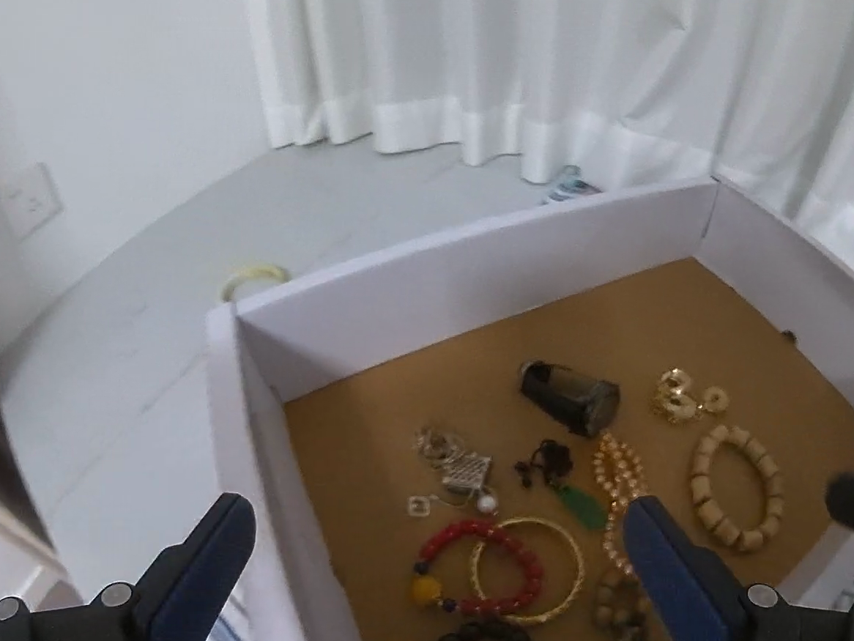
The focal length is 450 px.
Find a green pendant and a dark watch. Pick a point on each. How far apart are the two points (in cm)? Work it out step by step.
Green pendant: at (584, 510), depth ≈ 25.4 cm
Dark watch: at (571, 390), depth ≈ 28.1 cm
Offset in the image plane ≈ 7.2 cm
Depth offset = 28.1 − 25.4 = 2.7 cm
Total distance = √(offset in the image plane² + depth offset²) = √(7.2² + 2.7²) = 7.7 cm
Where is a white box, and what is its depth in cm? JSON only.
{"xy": [477, 258], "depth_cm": 31.1}
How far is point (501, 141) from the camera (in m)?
0.59
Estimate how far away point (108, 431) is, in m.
0.32
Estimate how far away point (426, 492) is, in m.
0.27
